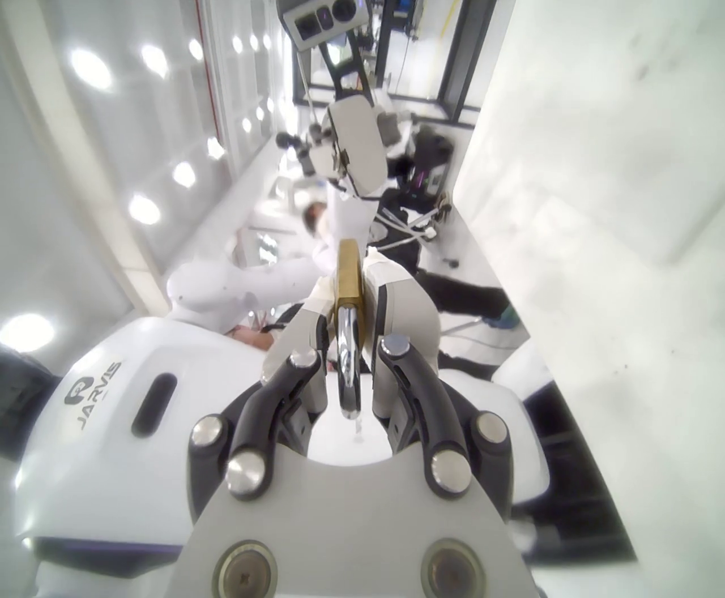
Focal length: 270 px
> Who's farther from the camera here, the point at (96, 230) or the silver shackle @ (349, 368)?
point at (96, 230)
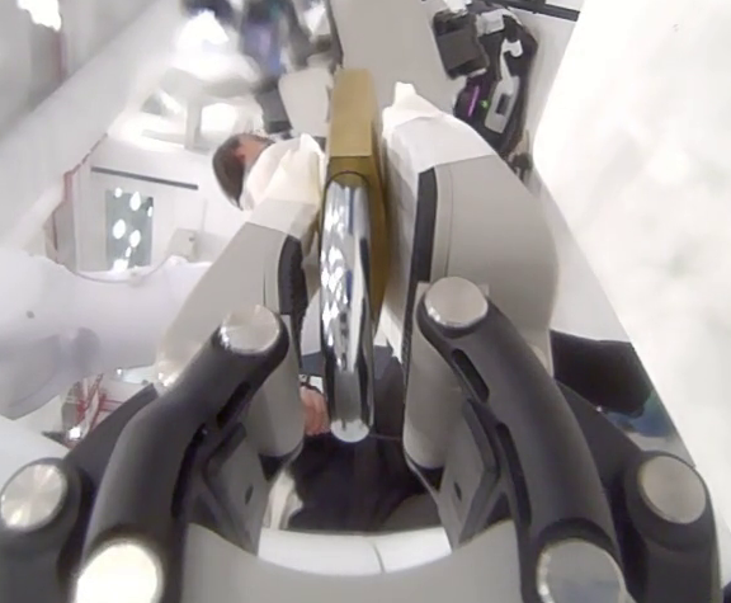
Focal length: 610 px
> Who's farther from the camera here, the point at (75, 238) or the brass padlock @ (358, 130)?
point at (75, 238)
